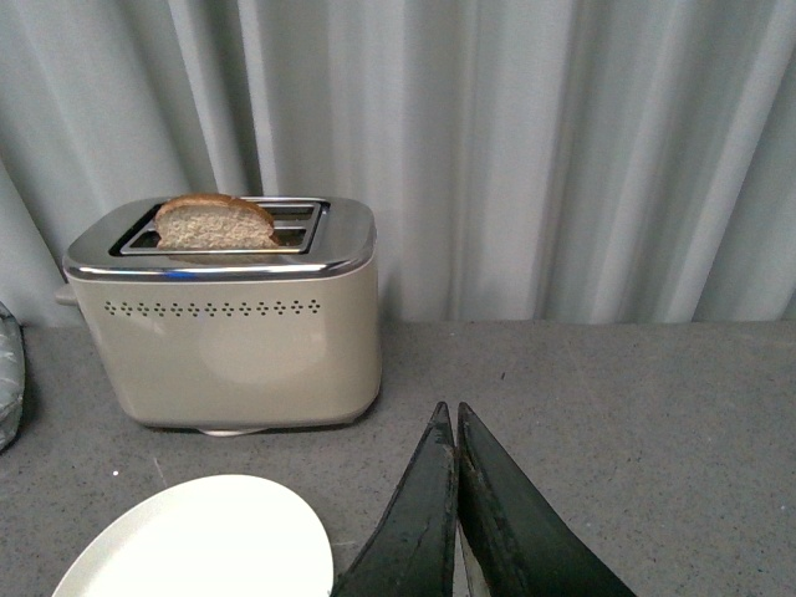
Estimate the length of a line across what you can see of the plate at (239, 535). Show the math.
Real size ≈ 16.6 cm
Opposite edges: (100, 536), (325, 536)
Size in pixels = 325 − 100 = 225 px
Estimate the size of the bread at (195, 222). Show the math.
Real size ≈ 9.2 cm
Opposite edges: (154, 222), (273, 222)
Size in pixels = 273 − 154 = 119 px
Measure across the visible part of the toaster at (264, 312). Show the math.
Real size ≈ 23.9 cm
Opposite edges: (86, 321), (377, 307)
Size in pixels = √((377 − 86)² + (321 − 307)²) = 291 px
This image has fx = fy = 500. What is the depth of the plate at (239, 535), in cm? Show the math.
Distance = focal length × real size / size in pixels = 500 × 16.6 / 225 = 36.9 cm
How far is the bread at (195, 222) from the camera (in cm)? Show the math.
Distance = focal length × real size / size in pixels = 500 × 9.2 / 119 = 38.7 cm
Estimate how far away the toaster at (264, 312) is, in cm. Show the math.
Distance = focal length × real size / size in pixels = 500 × 23.9 / 291 = 41.1 cm
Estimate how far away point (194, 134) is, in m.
0.539
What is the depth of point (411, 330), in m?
0.633
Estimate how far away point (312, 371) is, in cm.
42.8
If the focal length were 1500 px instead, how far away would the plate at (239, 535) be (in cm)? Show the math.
Distance = focal length × real size / size in pixels = 1500 × 16.6 / 225 = 110.7 cm
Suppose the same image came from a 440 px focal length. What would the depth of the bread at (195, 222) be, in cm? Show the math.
Distance = focal length × real size / size in pixels = 440 × 9.2 / 119 = 34.0 cm
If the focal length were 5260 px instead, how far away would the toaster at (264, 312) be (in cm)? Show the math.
Distance = focal length × real size / size in pixels = 5260 × 23.9 / 291 = 432.0 cm
